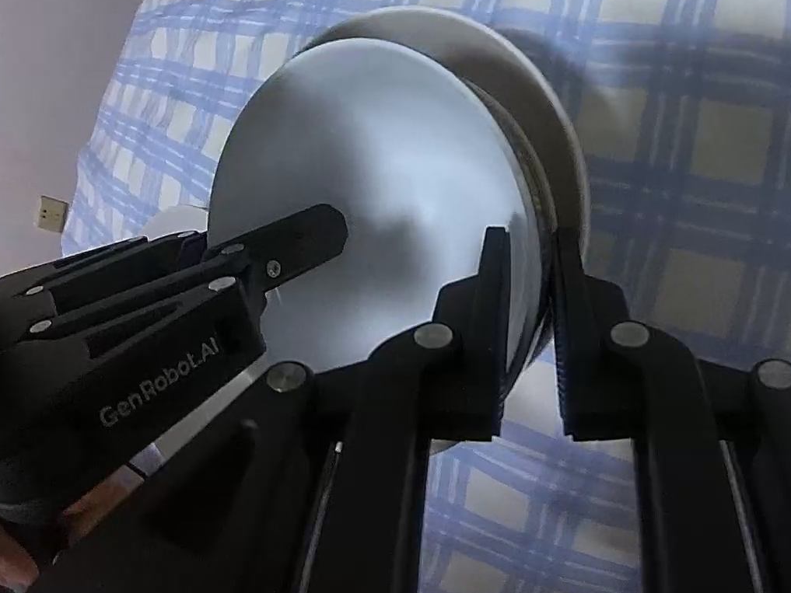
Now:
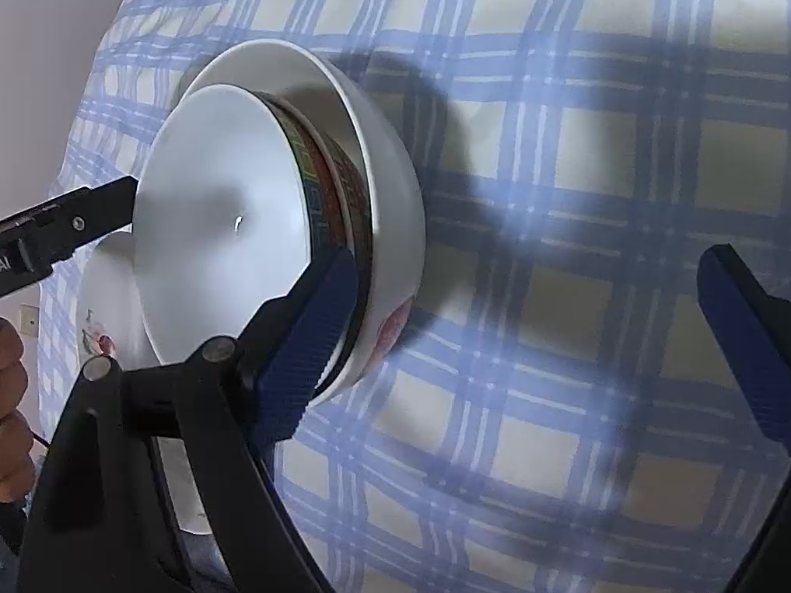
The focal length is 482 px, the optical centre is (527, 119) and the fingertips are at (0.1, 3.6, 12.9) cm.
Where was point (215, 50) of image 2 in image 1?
[300, 16]
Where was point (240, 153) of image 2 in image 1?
[388, 114]
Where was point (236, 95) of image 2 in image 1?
[395, 52]
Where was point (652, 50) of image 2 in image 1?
[783, 51]
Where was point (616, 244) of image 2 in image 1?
[747, 229]
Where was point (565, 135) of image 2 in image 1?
[703, 125]
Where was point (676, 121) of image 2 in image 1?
out of view
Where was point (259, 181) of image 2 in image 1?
[405, 146]
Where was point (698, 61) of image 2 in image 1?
out of view
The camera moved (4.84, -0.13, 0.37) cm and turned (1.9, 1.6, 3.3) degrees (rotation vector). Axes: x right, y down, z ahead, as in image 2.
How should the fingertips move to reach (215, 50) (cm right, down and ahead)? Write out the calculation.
In image 1: (300, 16)
Lens distortion: too large to triangulate
Estimated depth ≈ 25.5 cm
Right of the camera ≈ -19.8 cm
Down from the camera ≈ -4.4 cm
Offset = (right, down, depth) - fingertips = (-19.8, -4.4, 25.5) - (0.1, 3.6, 12.9) = (-19.9, -8.0, 12.6) cm
Between the fingers? no
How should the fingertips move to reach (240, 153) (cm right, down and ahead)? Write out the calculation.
In image 1: (388, 114)
Lens distortion: too large to triangulate
Estimated depth ≈ 16.1 cm
Right of the camera ≈ -11.0 cm
Down from the camera ≈ 1.3 cm
Offset = (right, down, depth) - fingertips = (-11.0, 1.3, 16.1) - (0.1, 3.6, 12.9) = (-11.1, -2.3, 3.2) cm
Between the fingers? no
